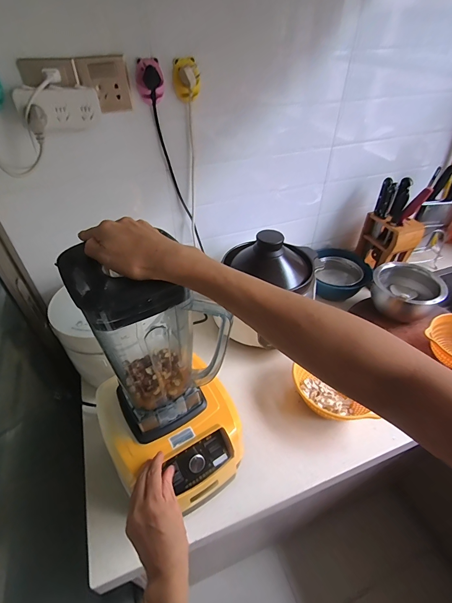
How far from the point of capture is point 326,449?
65.1 centimetres

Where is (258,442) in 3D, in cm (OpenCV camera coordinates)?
(6.5, 28.8, 63.5)

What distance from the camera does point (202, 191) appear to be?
1046 millimetres

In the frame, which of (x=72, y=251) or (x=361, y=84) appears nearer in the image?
(x=72, y=251)

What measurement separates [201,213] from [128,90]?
20.03 inches

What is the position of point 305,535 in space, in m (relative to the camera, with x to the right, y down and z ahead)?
(0.294, 0.864, 1.151)

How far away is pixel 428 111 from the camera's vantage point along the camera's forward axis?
1.158 metres

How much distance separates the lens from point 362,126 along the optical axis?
1502 mm

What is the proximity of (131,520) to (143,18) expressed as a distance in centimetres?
109.7

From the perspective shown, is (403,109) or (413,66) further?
(403,109)

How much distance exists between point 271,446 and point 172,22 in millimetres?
1064

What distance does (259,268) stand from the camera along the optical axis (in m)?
0.758

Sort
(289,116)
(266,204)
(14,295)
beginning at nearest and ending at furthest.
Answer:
(14,295) → (289,116) → (266,204)

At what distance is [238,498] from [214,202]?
2.826 ft

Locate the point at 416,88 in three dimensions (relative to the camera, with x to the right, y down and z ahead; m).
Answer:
(0.699, -0.781, 1.140)

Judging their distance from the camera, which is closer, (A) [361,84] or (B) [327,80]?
(B) [327,80]

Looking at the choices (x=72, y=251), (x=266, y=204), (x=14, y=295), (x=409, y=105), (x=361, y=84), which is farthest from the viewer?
(x=361, y=84)

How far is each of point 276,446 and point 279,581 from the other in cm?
80.6

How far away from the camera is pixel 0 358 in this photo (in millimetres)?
651

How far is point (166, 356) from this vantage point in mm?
520

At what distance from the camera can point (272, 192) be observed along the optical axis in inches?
39.56

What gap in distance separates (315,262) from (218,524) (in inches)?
24.26

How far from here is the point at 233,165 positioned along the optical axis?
99.7 centimetres
